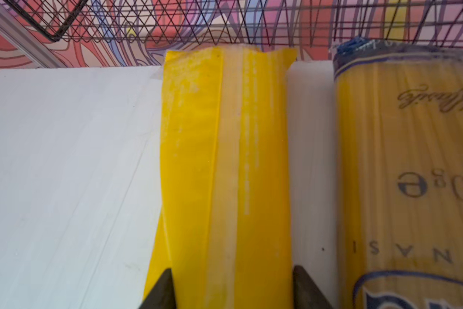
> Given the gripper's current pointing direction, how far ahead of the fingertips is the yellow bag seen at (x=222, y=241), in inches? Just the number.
0.2
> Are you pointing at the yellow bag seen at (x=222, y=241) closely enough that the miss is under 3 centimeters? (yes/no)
Yes.
